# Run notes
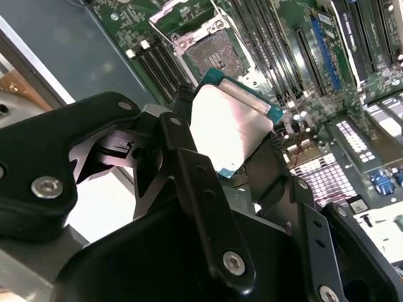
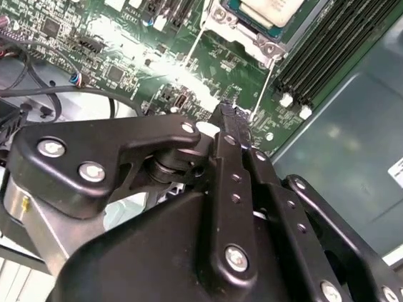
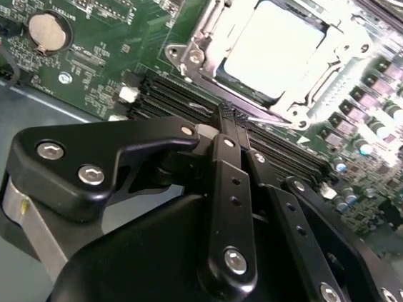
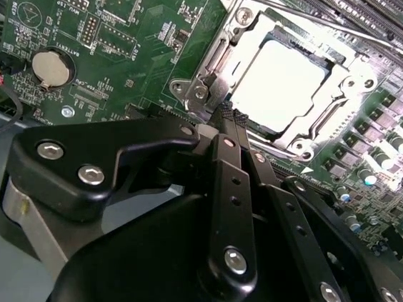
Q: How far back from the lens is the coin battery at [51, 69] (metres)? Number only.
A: 0.153
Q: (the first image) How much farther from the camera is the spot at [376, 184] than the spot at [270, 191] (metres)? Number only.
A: 0.150
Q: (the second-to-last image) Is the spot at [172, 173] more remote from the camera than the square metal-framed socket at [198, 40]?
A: no
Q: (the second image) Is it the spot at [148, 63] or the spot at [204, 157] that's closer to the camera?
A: spot at [204, 157]
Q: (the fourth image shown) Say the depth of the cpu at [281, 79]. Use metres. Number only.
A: 0.151
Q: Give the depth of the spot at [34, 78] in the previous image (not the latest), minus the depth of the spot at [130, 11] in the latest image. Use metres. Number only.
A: 0.032
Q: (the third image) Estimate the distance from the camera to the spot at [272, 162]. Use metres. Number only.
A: 0.200
